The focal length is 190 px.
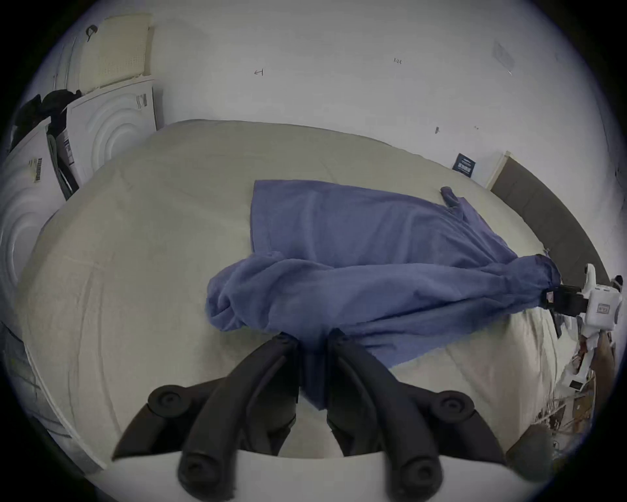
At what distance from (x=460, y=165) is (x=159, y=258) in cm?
141.8

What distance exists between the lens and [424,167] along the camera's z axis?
63.9 centimetres

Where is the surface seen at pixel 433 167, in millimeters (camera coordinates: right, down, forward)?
(568, -400, 704)

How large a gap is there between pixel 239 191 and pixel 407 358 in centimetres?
31.4

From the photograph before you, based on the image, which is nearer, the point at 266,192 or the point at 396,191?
the point at 266,192

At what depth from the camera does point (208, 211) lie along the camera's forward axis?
23.2 centimetres

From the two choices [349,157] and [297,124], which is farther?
[297,124]

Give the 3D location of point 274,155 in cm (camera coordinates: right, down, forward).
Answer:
(-9.4, -23.2, 40.1)

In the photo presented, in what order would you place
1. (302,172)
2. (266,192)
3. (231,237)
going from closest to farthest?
(231,237) < (266,192) < (302,172)

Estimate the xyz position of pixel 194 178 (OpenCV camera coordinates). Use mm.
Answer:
(-225, -139, 287)

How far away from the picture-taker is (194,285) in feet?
0.538

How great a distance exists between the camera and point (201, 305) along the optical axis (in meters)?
0.153

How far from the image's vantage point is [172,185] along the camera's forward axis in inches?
10.46

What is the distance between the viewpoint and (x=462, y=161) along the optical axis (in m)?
0.829

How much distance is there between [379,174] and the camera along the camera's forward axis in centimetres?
42.6

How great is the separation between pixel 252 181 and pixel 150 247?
0.197 metres

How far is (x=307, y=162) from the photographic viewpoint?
393 mm

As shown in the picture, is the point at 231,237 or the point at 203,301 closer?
the point at 203,301

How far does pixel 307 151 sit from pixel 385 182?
22.3cm

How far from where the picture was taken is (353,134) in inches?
31.97

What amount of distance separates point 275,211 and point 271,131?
0.542 meters

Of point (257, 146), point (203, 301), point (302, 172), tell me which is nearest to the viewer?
point (203, 301)

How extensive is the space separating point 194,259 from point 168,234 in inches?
2.56
